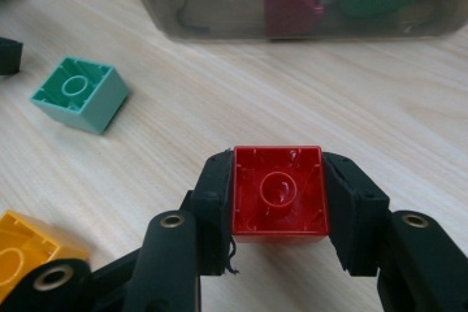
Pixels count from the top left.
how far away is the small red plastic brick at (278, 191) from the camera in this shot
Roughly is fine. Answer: Approximately 10 cm.
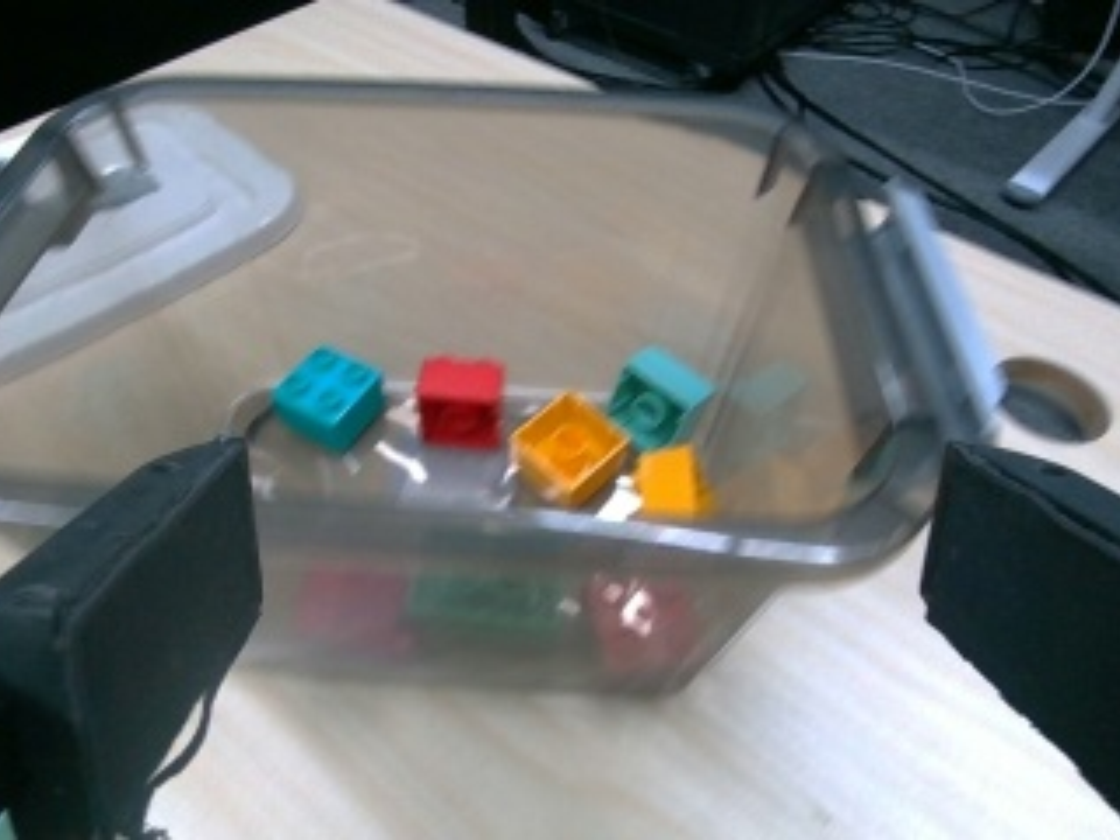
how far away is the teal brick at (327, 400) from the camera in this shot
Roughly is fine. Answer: Approximately 29 cm.
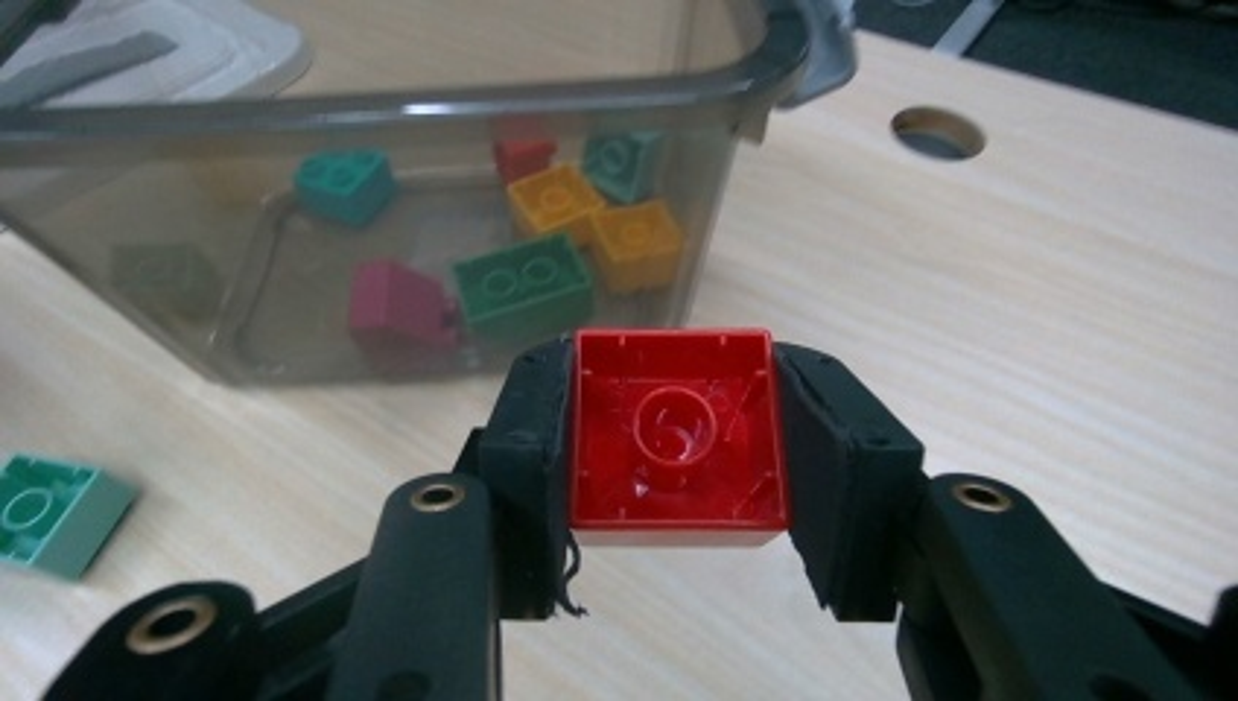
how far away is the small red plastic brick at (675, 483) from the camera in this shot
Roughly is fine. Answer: Approximately 9 cm.
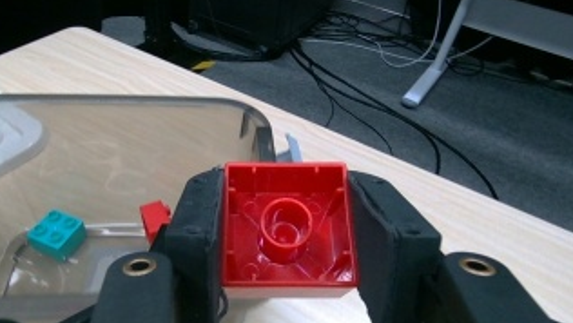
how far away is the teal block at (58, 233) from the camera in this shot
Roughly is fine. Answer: Approximately 32 cm.
